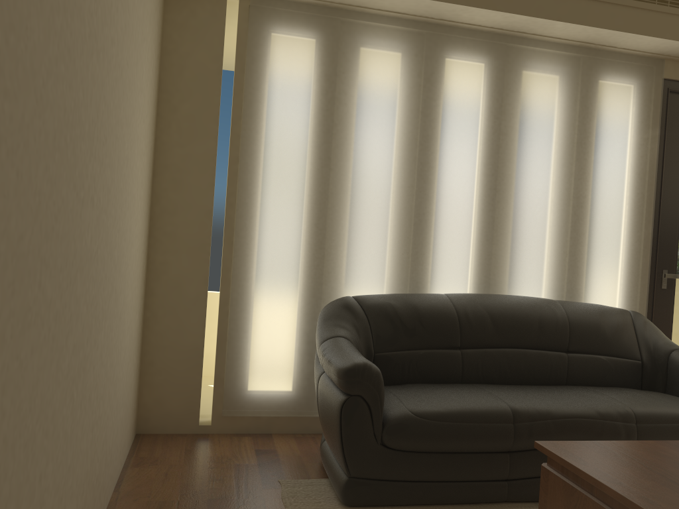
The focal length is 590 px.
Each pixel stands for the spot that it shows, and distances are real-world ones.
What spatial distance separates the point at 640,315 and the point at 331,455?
87.7 inches

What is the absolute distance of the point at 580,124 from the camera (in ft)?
12.8

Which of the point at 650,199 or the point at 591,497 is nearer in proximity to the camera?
the point at 591,497

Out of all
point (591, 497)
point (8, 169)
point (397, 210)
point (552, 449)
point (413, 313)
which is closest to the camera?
point (8, 169)

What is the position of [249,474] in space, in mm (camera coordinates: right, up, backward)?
(-441, -1082, -2885)

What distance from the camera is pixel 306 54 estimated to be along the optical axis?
3.52 m

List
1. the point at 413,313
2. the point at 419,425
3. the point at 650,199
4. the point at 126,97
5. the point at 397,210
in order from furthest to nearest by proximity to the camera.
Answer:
the point at 650,199
the point at 397,210
the point at 413,313
the point at 419,425
the point at 126,97

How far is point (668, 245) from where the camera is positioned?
162 inches

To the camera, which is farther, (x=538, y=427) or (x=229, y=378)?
(x=229, y=378)

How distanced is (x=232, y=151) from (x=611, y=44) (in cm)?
257

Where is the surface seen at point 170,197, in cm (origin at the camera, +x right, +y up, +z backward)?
(-97, 33, -339)

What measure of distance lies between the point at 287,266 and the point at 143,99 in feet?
4.16

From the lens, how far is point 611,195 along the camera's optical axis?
157 inches

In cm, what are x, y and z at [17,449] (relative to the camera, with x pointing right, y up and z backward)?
(-65, -39, -118)

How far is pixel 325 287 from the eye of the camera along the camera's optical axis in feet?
11.7

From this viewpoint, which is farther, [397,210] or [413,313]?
[397,210]

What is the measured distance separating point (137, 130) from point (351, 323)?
148cm

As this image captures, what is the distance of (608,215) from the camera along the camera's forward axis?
156 inches

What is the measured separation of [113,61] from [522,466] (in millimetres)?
2413

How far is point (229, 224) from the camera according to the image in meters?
3.46

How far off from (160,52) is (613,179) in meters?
3.00

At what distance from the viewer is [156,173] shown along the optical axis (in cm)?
337

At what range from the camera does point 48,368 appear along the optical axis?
1.37 m
